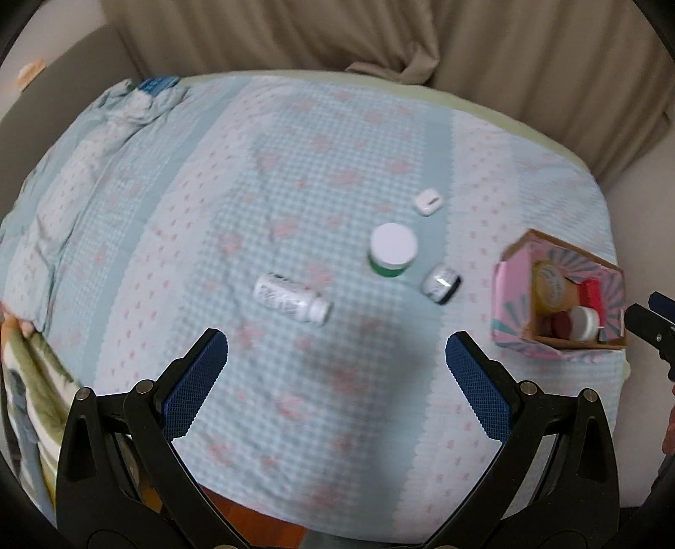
Give the depth of the spot at pixel column 155, row 295 relative to the camera.
A. 0.585m
B. 0.365m
Answer: B. 0.365m
Give the depth of the spot at pixel column 258, row 386 relative to the camera.
A. 0.323m
B. 0.577m
Answer: A. 0.323m
Give the depth of the spot at pixel column 214, row 220 relative to the camera.
A. 0.427m
B. 0.101m
C. 0.208m
D. 0.879m
Answer: A. 0.427m
Give the depth of the spot at pixel column 345, row 312 relative to the camera.
A. 0.369m
B. 0.526m
C. 0.749m
Answer: A. 0.369m
